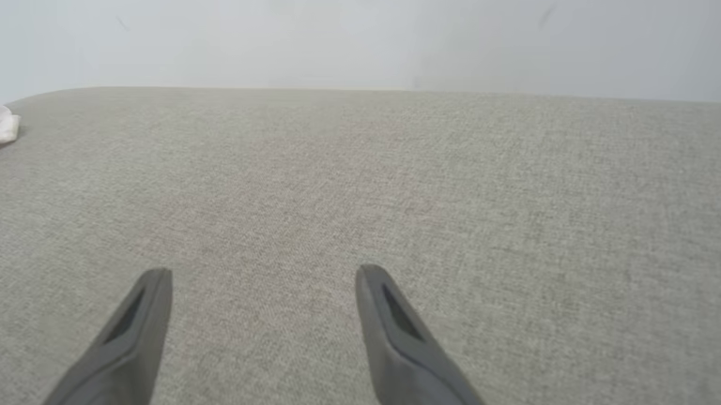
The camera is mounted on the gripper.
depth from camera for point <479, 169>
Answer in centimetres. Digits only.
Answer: 19.8
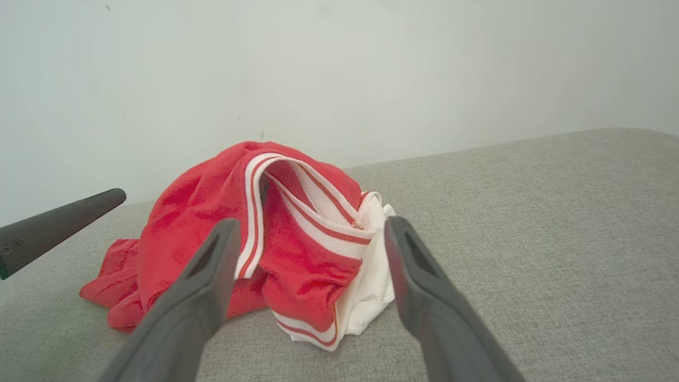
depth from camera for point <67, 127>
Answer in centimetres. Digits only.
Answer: 62.7
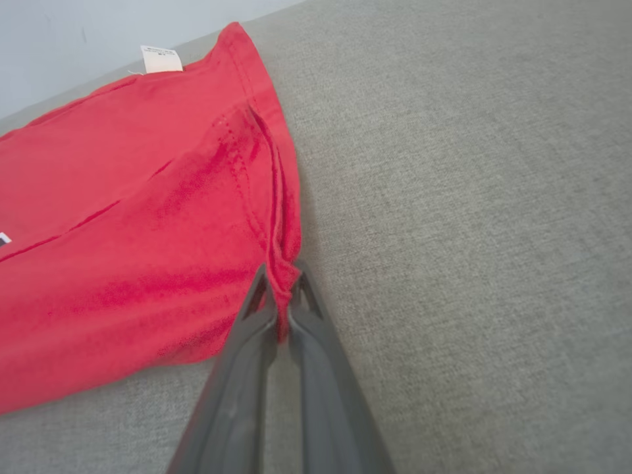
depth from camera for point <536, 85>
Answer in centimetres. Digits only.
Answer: 15.5
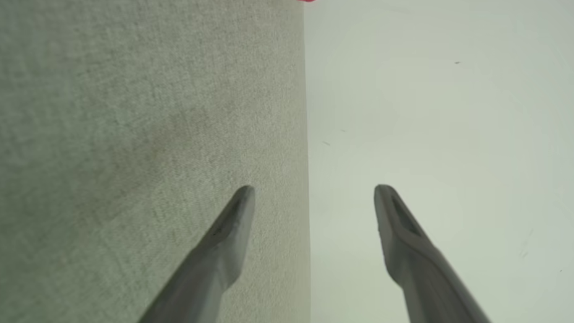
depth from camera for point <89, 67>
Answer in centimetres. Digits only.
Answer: 9.7
